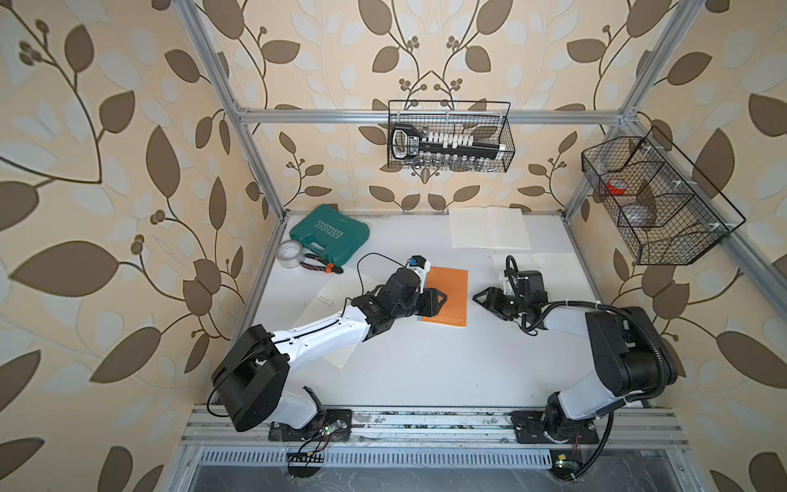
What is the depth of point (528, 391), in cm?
82.0
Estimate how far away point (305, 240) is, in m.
1.103
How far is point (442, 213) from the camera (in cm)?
126.8
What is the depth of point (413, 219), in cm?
122.9
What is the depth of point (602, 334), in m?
0.487
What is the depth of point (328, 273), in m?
1.047
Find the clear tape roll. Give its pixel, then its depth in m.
(290, 253), 1.103 m
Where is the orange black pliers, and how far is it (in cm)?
(328, 268), 105.3 cm
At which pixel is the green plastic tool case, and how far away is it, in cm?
(324, 232), 110.6 cm
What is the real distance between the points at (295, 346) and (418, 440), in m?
0.471
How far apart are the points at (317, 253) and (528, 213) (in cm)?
85.4
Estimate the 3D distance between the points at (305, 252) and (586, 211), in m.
1.075
